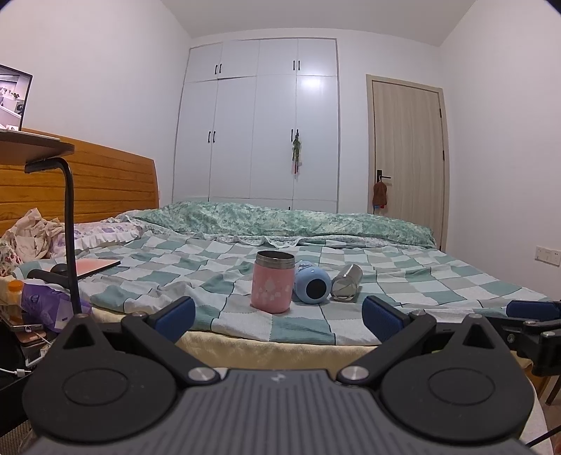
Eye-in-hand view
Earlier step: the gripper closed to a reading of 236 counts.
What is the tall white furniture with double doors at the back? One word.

Wardrobe

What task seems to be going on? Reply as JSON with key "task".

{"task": "handling cups on a bed"}

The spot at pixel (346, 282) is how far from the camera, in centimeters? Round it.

Approximately 56 cm.

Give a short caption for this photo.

Gripper facing cups on a checkered bed

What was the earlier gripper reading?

236 counts

